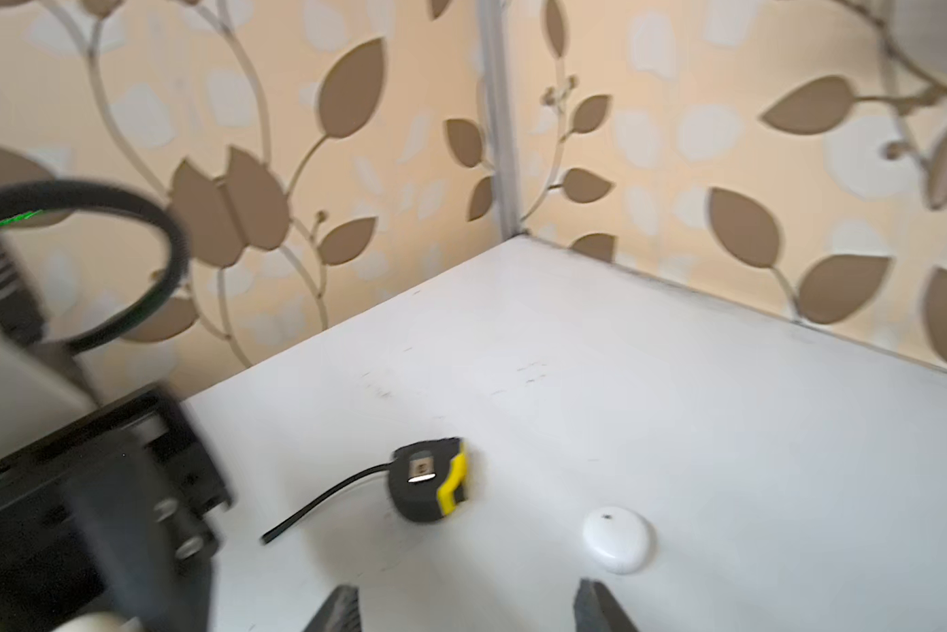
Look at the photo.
Query: I'm wondering whether the white round case is less wide than 4 inches. Write 1 for yes and 0 for no.
Result: 1
Query: Kindly provide the distance between the white round case at pixel (616, 539) and the black-and-yellow tape measure at pixel (429, 477). (Unit: inches)
Result: approx. 6.1 inches
